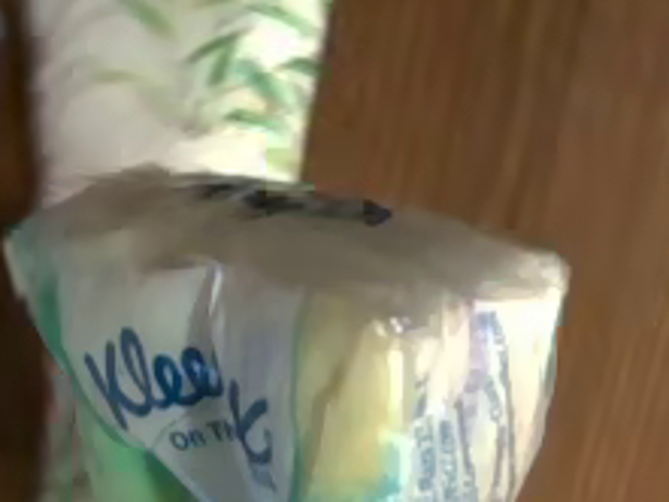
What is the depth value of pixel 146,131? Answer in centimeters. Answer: 21.6
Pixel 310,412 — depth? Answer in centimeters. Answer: 8.0
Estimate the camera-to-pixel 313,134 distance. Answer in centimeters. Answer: 22.8
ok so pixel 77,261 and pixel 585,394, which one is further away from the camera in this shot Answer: pixel 585,394
